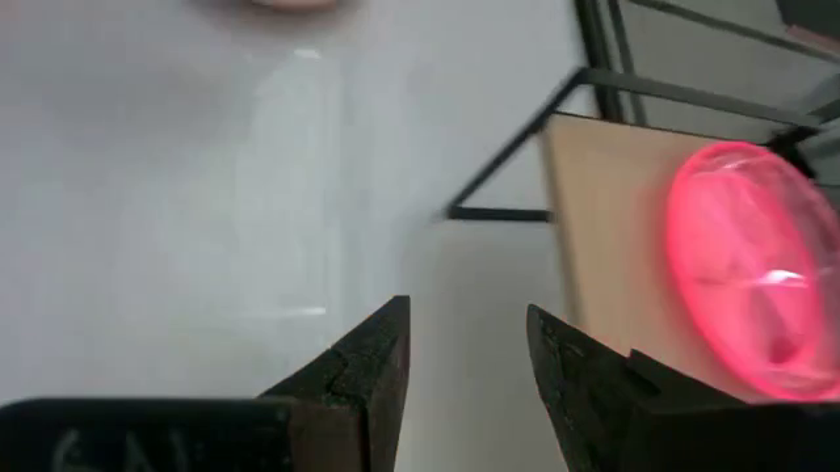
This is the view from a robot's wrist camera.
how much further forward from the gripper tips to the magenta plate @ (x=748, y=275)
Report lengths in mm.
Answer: Roughly 136mm ahead of the tips.
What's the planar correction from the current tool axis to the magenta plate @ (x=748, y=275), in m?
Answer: The gripper should go 0.185m right and 0.055m down.
